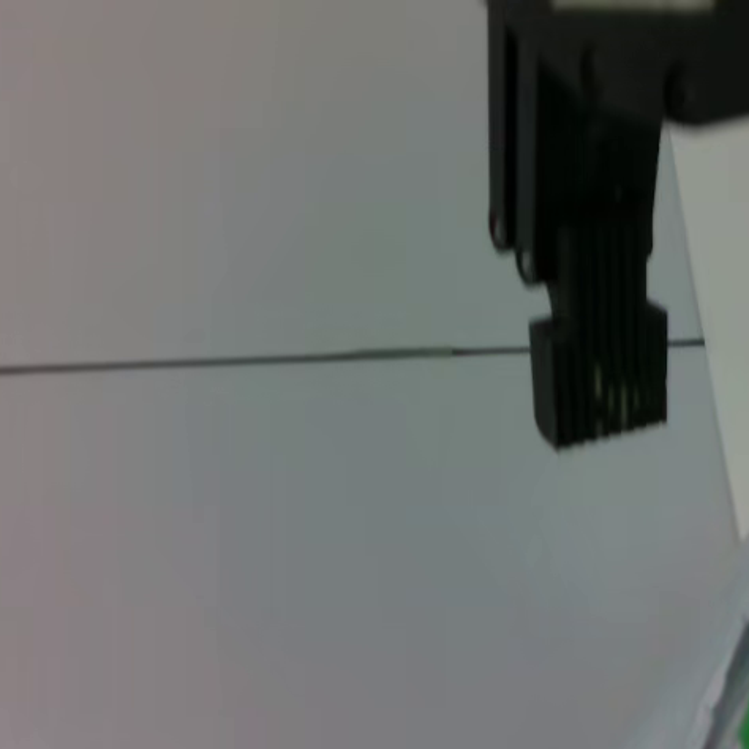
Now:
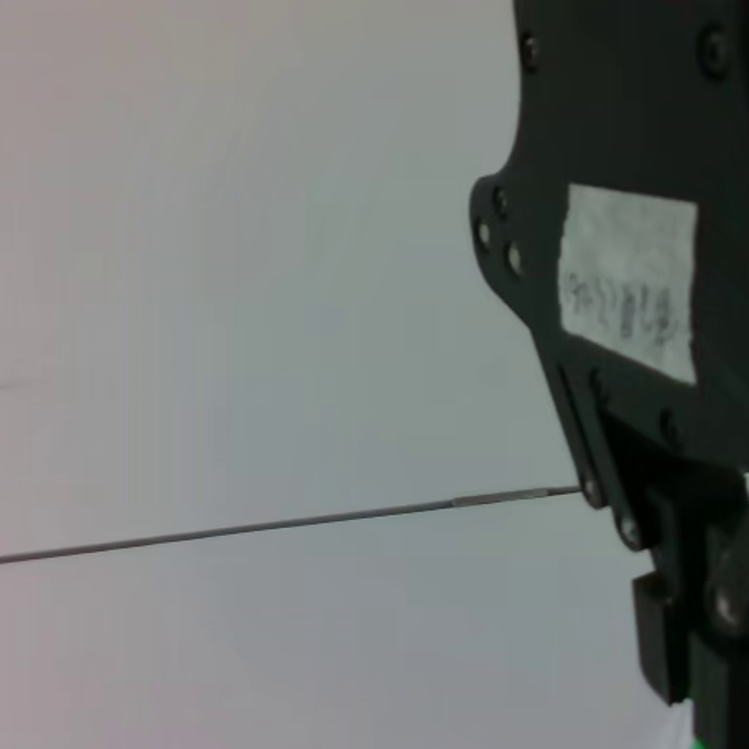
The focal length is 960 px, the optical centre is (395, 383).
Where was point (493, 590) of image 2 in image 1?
[388, 450]
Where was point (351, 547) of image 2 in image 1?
[245, 397]
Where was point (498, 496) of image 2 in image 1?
[402, 357]
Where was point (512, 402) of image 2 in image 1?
[425, 261]
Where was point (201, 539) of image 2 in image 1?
[84, 376]
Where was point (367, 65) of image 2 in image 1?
out of view
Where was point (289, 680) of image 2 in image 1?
[170, 525]
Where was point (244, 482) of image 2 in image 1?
[134, 321]
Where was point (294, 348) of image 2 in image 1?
[198, 183]
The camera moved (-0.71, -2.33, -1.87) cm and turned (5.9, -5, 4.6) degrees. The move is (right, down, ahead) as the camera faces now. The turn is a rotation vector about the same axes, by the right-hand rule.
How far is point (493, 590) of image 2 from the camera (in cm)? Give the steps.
Match in image 1: (388, 450)
Lens distortion: small
With the camera's turn undone = (388, 450) rotated by (-5.9, 5, -4.6) degrees = (482, 548)
Disparity in y = 548 − 590 = -42 px
Pixels from centre = 548 − 383 = 165 px
Depth = (focal length × move down − pixels from centre × move ahead) ÷ disparity = (960 × (-2.33) − 165 × (-1.87)) ÷ (-42) = (-2236.8 − (-308.55)) ÷ (-42) = -1928.25 ÷ (-42) = 45.9 cm
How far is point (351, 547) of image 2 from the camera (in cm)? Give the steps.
Match in image 1: (245, 397)
Lens distortion: small
With the camera's turn undone = (245, 397) rotated by (-5.9, 5, -4.6) degrees = (335, 504)
Disparity in y = 504 − 547 = -43 px
Pixels from centre = 504 − 383 = 121 px
Depth = (focal length × move down − pixels from centre × move ahead) ÷ disparity = (960 × (-2.33) − 121 × (-1.87)) ÷ (-43) = (-2236.8 − (-226.27)) ÷ (-43) = -2010.53 ÷ (-43) = 46.8 cm
